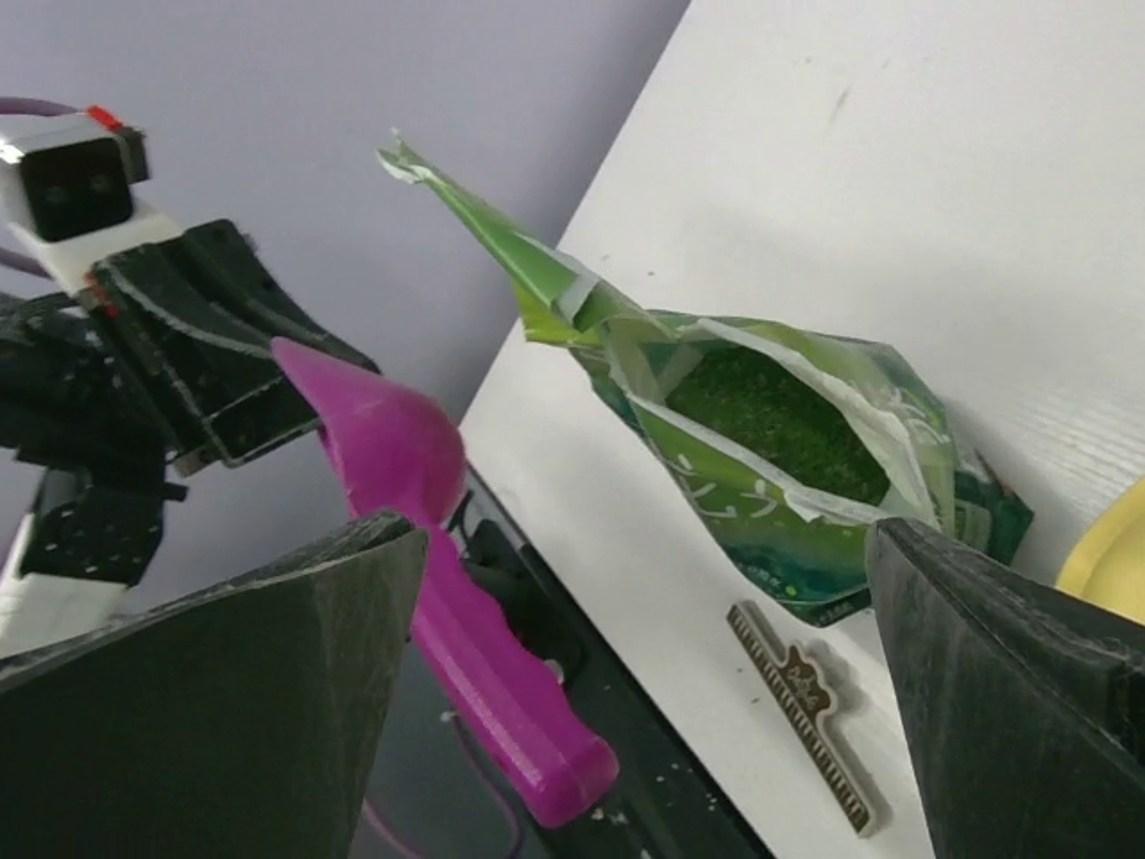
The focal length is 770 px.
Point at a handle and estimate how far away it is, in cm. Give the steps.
Location: (553, 759)
Edges: (456, 708), (528, 653)
Size in the image = √((528 − 456)² + (708 − 653)²) = 91 px
Physical size ≈ 2.2 cm
Distance from the camera = focal length × physical size / size in the image = 770 × 2.2 / 91 = 18.6 cm
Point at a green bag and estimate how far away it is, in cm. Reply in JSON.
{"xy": [707, 380], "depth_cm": 29.9}
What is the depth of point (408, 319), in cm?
79.5
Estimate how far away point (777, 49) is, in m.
0.639
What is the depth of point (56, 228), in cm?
31.7
